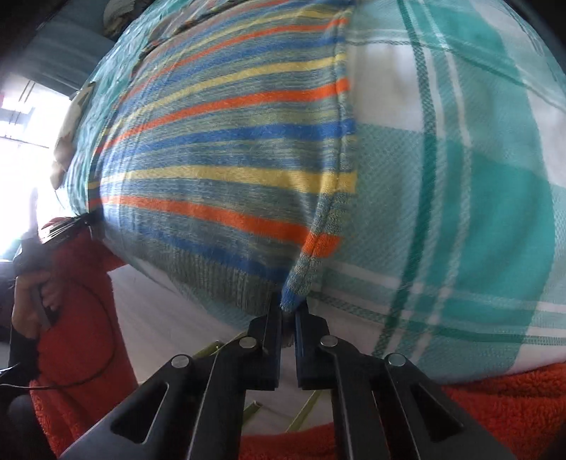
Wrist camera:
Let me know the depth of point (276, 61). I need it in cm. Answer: 11.1cm.
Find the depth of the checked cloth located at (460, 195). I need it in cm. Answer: 8.7cm.
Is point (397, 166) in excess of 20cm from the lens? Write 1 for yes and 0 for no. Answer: 0
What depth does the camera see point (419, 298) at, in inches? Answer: 3.6in.
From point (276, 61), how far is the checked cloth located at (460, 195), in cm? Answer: 14.3cm.
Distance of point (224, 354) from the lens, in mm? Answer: 64mm.
